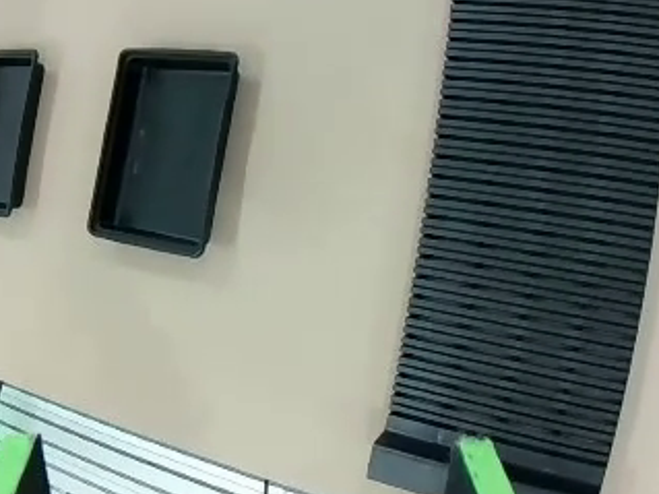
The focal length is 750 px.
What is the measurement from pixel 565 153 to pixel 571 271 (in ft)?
0.288

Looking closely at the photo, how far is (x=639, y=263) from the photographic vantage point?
1.684 feet

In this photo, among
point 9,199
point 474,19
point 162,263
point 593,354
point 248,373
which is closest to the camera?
point 593,354

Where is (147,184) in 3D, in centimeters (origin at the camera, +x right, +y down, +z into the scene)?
(-17.9, -6.2, 71.4)

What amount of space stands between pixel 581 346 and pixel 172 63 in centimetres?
45.2

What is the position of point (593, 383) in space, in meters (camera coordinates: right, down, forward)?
(0.198, 0.099, 0.519)

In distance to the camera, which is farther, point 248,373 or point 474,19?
point 248,373

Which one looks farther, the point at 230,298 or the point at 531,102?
the point at 230,298

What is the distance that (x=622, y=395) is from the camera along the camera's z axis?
0.512 m

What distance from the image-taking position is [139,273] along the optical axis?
71.3 centimetres

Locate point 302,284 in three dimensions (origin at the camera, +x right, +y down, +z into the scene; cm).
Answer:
(-2.3, 3.2, 64.2)

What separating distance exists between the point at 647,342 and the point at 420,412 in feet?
0.611

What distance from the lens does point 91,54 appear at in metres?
0.751

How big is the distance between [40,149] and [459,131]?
1.547ft

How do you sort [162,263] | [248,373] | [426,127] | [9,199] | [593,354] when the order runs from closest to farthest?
1. [593,354]
2. [426,127]
3. [248,373]
4. [162,263]
5. [9,199]

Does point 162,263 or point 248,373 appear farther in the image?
point 162,263

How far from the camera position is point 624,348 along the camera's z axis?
0.514 metres

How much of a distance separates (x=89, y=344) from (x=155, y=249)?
0.148 meters

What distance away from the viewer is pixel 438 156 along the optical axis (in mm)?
578

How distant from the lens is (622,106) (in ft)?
1.704

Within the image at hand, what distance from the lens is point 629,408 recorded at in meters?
0.527

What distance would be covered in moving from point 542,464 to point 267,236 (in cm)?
30.6

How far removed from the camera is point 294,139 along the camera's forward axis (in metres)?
0.652
